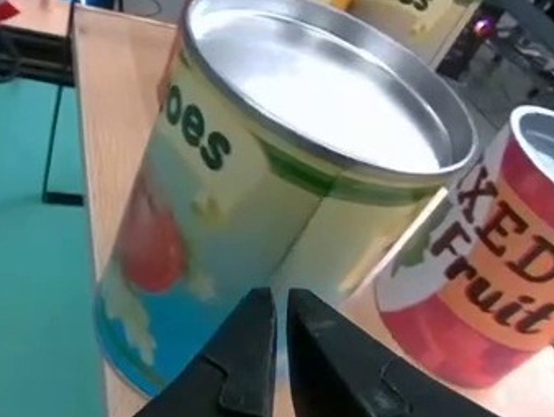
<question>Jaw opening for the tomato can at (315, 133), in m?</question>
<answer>I'd put it at 0.059 meters.</answer>
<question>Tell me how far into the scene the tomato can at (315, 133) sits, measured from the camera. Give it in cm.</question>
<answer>Roughly 10.2 centimeters.</answer>
